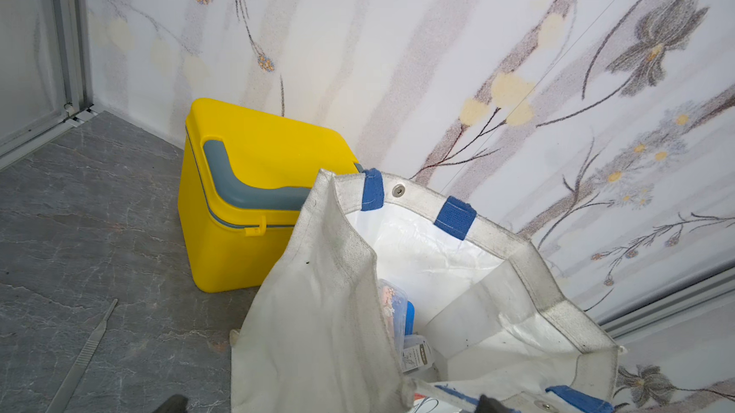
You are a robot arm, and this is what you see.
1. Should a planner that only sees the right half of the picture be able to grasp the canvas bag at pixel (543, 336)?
yes
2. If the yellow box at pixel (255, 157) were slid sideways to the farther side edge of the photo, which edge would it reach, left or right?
right
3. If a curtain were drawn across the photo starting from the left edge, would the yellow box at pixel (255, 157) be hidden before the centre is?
yes
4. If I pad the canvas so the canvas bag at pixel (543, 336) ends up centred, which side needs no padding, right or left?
left
